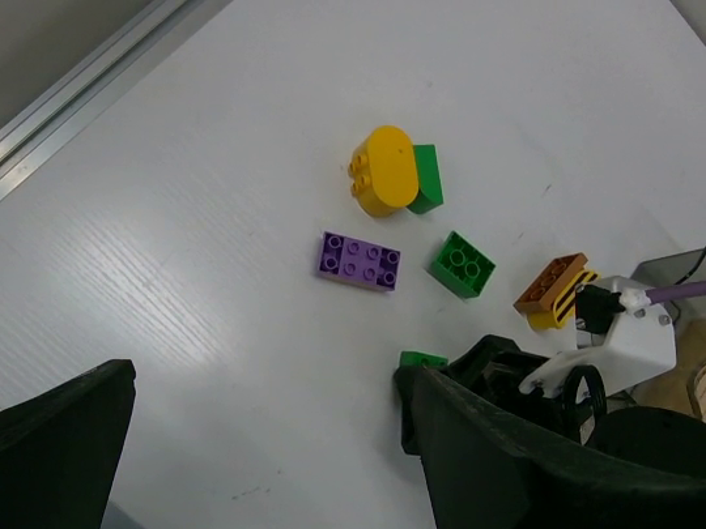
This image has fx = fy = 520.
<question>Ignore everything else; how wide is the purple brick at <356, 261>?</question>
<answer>3.3 cm</answer>
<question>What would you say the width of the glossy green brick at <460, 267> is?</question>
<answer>4.5 cm</answer>
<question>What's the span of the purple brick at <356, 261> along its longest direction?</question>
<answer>6.1 cm</answer>
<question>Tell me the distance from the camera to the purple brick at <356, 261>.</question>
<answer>38.5 cm</answer>
